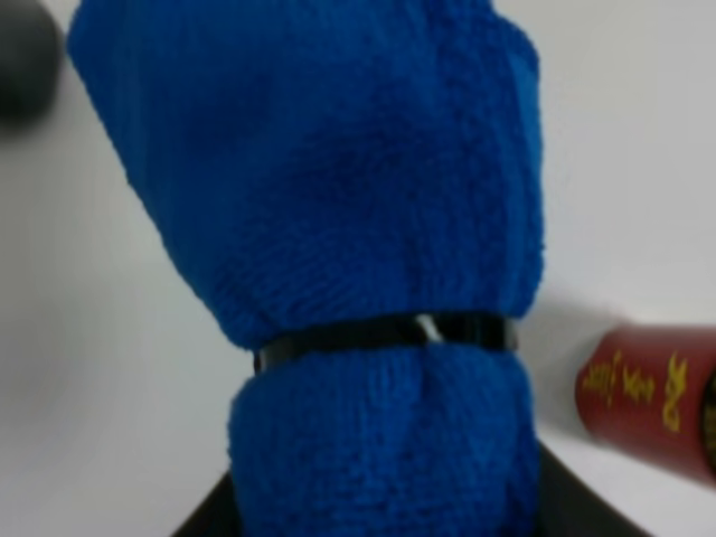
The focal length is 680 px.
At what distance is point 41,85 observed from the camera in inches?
10.70

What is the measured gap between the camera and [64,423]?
10.08 inches

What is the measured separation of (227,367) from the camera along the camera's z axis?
27.1 centimetres

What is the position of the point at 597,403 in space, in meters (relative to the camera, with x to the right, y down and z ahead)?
(0.108, 0.060, 0.315)

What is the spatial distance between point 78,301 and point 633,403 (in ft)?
0.74

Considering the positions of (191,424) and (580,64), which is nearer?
(191,424)

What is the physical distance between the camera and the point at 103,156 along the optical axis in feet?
0.89

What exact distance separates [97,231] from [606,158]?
253mm

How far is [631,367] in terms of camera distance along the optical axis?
0.973 ft

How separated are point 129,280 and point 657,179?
0.886ft

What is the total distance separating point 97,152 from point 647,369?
23.9 centimetres

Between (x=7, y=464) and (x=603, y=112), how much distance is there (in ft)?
1.05

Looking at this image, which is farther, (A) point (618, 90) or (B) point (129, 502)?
(A) point (618, 90)

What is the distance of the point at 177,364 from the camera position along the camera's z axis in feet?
0.87

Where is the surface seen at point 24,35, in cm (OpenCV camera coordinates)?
(-13.2, -9.2, 26.6)

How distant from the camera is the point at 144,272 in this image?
26.6cm

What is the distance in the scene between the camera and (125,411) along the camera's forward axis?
0.26 m

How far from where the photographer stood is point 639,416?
0.28m

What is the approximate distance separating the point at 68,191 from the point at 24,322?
52 millimetres

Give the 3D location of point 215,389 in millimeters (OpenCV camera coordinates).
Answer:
(-59, 46, 268)
